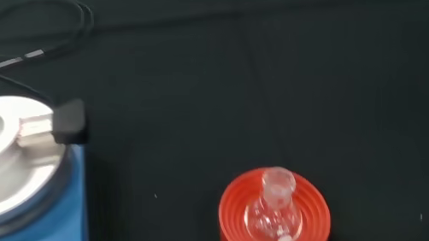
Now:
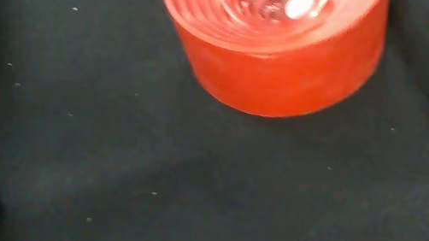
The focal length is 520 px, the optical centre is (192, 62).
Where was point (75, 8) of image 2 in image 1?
[156, 196]
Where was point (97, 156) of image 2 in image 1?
out of view
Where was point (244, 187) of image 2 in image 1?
out of view
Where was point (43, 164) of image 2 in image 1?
out of view
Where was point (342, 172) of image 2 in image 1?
out of view
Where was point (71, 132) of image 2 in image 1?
out of view
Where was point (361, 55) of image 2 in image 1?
out of view
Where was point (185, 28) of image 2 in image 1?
out of view
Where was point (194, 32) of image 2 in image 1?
out of view
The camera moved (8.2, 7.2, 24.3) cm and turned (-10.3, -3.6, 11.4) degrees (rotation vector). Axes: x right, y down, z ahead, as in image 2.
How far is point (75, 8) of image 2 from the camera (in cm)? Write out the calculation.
In image 1: (156, 196)
Lens distortion: small
With the camera's turn undone = (156, 196) rotated by (10.3, 3.6, -11.4) degrees = (206, 101)
Disparity in x = 206 - 75 = 131 px
Pixels from centre = 206 - 192 = 14 px
Depth = (focal length * move right - pixels from centre * move ahead) / disparity = (520 * 8.2 - 14 * 24.3) / 131 = (4264 - 340.2) / 131 = 3923.8 / 131 = 30.0 cm
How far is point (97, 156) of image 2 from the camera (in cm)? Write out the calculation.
In image 1: out of view, so can't triangulate
Depth ≈ 23.9 cm
